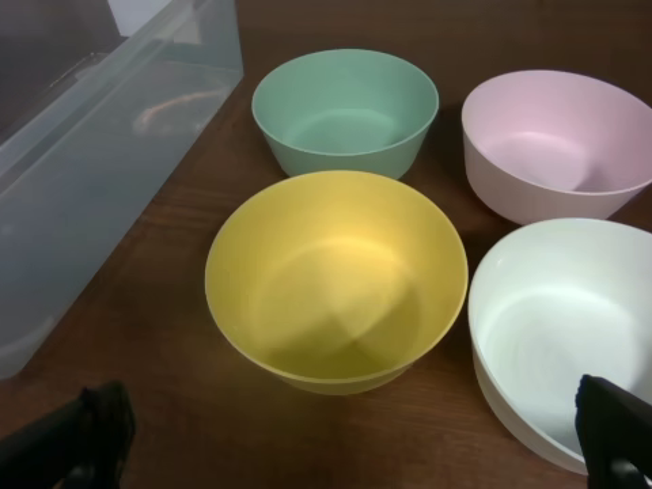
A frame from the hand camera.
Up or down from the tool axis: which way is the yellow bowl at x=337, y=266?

down

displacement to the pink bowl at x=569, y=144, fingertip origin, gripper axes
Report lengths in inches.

6.3 to the right, 0.2 up and 9.6 forward

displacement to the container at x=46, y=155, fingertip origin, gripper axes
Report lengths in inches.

5.6 to the left, 0.9 up and 5.3 forward

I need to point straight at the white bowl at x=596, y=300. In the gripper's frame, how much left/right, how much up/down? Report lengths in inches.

5.4 to the right and 2.2 down

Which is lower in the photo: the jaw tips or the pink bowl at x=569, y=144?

The jaw tips.

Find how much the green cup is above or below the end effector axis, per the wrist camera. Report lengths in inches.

1.1 up

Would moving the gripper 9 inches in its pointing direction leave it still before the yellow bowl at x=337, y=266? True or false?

False.

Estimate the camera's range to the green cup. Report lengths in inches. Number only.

13.8

